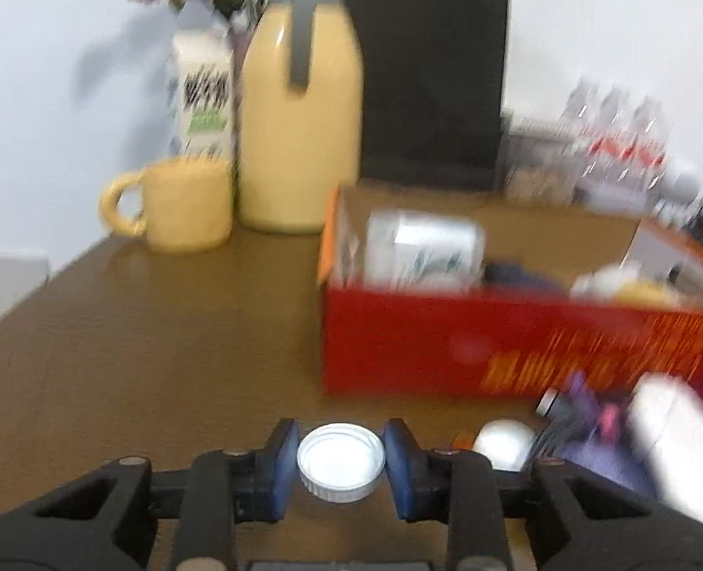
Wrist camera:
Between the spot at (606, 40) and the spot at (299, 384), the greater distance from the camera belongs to the spot at (606, 40).
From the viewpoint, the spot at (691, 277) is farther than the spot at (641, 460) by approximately 17 cm.
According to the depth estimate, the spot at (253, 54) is 47 cm from the camera.
